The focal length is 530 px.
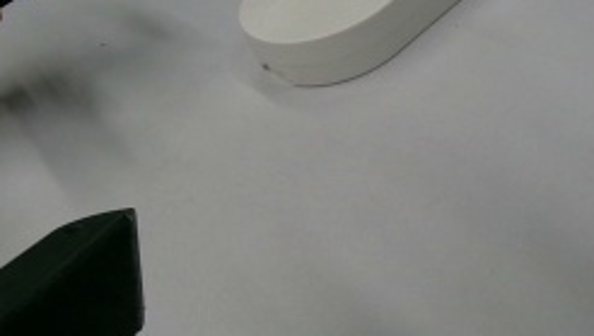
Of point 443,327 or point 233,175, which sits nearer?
point 443,327

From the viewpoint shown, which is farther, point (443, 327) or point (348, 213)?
point (348, 213)

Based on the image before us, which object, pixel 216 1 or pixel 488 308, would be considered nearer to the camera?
pixel 488 308

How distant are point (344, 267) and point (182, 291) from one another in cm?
7.2

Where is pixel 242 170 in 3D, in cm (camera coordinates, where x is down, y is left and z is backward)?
(0.1, 2.6, -26.2)

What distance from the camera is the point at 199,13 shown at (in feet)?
1.263

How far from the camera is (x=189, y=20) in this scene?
0.384 m

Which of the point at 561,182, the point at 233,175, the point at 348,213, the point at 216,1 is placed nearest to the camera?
the point at 561,182

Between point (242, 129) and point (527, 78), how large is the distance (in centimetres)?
14.4

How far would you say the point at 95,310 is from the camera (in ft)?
0.262

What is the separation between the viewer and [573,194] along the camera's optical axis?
18.8 cm

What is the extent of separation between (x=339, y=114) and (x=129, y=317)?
18.8cm

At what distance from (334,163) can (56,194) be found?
16.3cm

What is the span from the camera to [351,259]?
20.5 centimetres

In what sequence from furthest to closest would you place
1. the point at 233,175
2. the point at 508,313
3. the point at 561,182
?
the point at 233,175 → the point at 561,182 → the point at 508,313

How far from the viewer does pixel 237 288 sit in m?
0.216

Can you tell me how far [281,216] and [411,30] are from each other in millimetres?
122

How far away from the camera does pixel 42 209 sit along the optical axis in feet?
0.980

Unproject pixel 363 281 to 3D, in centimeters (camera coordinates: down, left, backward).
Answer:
(4.3, -2.5, -19.7)

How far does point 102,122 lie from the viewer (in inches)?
13.19

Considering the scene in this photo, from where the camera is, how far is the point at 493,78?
241mm

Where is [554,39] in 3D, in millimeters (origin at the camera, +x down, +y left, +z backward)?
(-61, -123, -244)

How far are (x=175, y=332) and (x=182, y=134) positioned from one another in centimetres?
12.1
